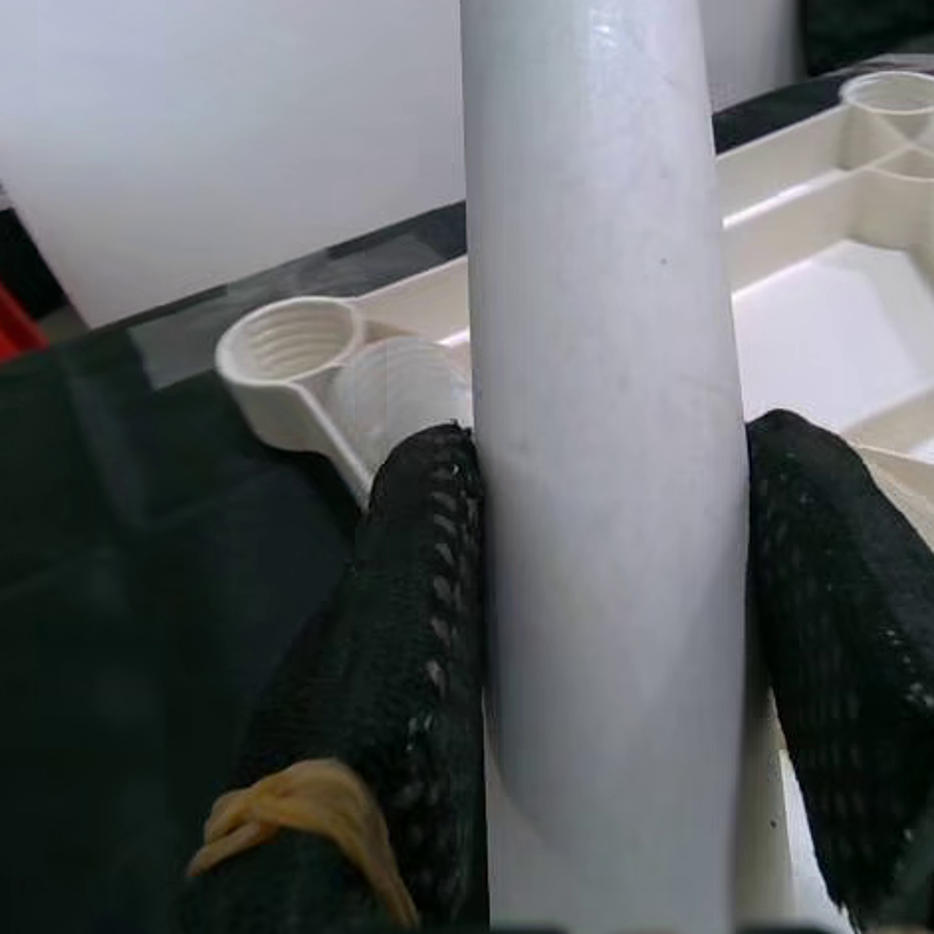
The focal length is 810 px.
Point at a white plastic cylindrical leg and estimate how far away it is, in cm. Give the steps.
Pixel: (609, 413)
Edges: (482, 466), (744, 457)
Apparent size = √((744 - 482)² + (466 - 457)²) = 262 px
Actual size ≈ 2.8 cm
Depth = focal length · actual size / apparent size = 810 · 2.8 / 262 = 8.7 cm
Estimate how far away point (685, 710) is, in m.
0.078
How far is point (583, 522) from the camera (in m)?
0.080
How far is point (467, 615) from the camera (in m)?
0.072
